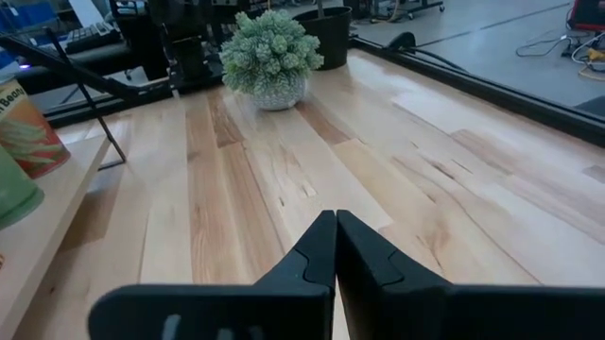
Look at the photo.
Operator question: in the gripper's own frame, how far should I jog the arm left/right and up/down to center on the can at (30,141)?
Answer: It's 30.6 cm left and 2.9 cm down.
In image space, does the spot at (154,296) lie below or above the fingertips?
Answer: In the picture, the spot at (154,296) is below the fingertips.
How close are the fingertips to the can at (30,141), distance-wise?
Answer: Something like 38.0 cm.
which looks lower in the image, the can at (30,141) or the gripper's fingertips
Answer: The gripper's fingertips are lower in the image.
